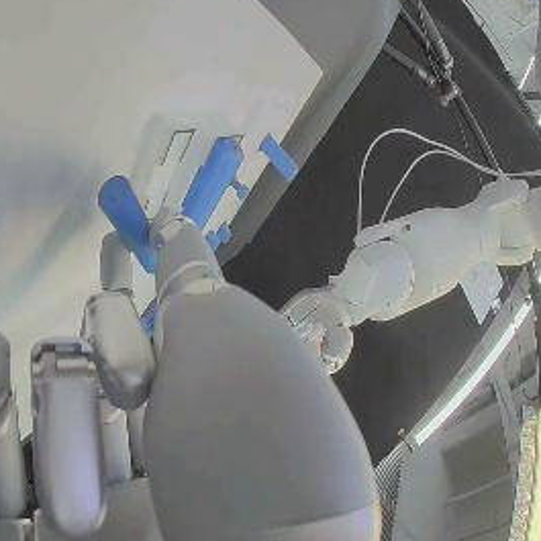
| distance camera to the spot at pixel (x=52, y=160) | 7.8 centimetres |
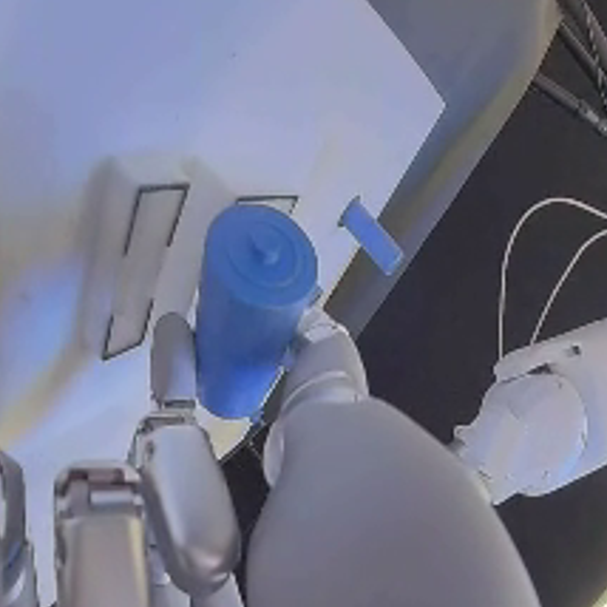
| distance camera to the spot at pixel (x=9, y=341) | 8.9 centimetres |
